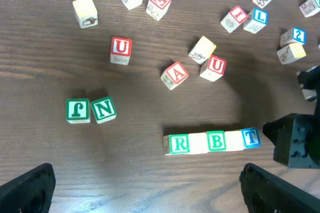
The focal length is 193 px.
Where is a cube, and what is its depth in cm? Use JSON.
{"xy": [174, 74], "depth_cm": 29.9}
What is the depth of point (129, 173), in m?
0.29
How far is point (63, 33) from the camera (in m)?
0.31
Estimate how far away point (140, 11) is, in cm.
35.0
